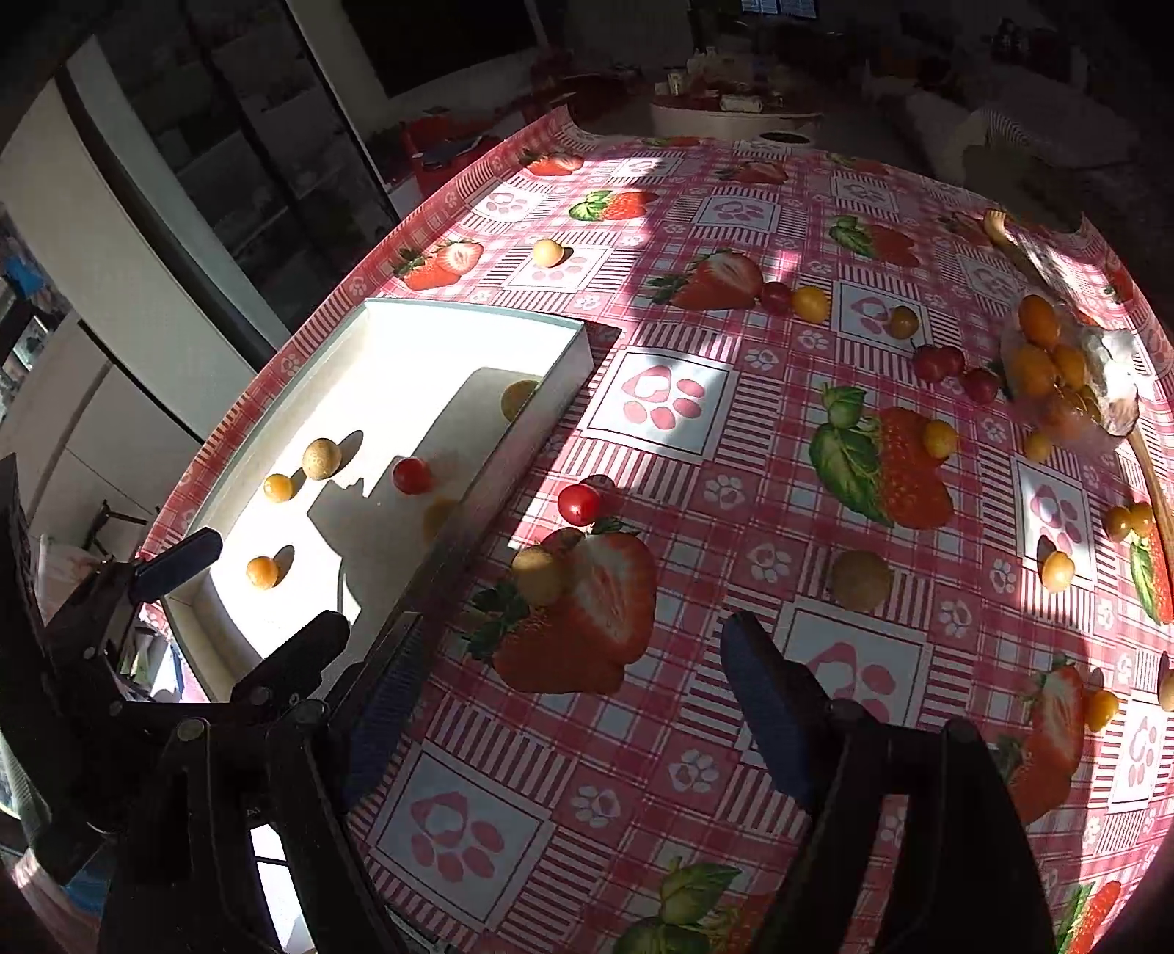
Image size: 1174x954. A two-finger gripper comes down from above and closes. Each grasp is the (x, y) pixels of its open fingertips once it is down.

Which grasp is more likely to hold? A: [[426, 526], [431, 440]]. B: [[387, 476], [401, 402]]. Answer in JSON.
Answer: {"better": "A", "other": "misses"}

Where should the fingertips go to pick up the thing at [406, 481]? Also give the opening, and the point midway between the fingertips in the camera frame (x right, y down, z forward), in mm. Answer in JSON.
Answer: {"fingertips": [[391, 510], [444, 457]], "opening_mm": 41, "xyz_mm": [-87, -10, 237]}

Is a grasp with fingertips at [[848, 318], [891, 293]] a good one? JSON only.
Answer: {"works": false, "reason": "misses"}

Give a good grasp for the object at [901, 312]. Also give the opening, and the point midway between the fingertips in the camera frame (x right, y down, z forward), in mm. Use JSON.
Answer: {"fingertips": [[872, 339], [919, 315]], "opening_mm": 59, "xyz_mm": [208, -113, 221]}

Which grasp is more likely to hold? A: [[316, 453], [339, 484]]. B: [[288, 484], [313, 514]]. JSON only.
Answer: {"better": "A", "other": "misses"}

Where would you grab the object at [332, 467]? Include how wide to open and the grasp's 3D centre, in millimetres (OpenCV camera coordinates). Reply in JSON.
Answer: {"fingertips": [[310, 498], [345, 434]], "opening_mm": 50, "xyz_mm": [-162, -23, 262]}

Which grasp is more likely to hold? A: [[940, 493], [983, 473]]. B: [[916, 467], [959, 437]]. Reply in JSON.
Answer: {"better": "B", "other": "misses"}

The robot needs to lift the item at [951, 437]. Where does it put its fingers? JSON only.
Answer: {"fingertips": [[905, 421], [963, 470]]}

